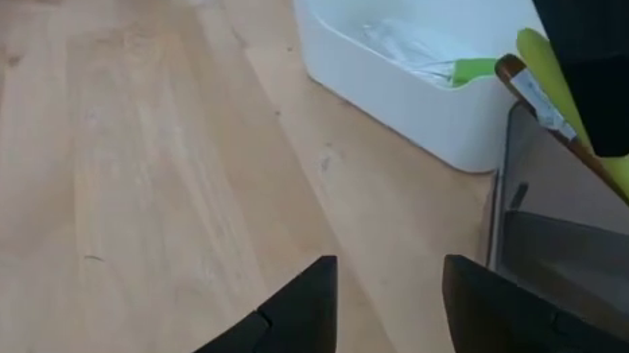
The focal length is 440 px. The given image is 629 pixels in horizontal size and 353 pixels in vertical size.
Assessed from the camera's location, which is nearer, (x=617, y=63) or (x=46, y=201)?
(x=617, y=63)

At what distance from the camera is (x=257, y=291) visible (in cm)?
23.1

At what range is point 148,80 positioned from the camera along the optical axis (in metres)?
0.36

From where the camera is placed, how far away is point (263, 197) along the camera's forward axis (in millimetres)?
274

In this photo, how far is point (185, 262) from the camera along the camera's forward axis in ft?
0.80

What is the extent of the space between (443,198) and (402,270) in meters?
0.06

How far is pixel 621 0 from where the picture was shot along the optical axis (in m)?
0.12

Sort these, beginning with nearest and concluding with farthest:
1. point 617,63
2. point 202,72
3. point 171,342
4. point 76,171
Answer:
point 617,63 < point 171,342 < point 76,171 < point 202,72

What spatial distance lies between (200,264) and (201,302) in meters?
0.02

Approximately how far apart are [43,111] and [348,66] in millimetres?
226

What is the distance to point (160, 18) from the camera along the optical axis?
0.42m

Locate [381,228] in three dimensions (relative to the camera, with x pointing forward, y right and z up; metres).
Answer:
(0.254, 0.040, -0.031)

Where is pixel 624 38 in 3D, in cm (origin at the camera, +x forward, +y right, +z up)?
(12.5, 9.2, 4.1)

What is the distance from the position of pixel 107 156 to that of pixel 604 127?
287 mm

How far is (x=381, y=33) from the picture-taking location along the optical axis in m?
0.37

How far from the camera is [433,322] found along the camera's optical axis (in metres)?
0.21

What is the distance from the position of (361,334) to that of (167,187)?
0.500 ft

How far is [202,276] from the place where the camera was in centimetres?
23.8

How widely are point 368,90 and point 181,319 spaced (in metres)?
0.19

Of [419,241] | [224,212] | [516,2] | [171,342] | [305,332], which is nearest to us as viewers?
[305,332]

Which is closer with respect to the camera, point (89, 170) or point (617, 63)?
point (617, 63)

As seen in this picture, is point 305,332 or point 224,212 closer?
point 305,332

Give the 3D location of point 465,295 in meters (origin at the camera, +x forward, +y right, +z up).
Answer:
(0.086, 0.031, -0.024)
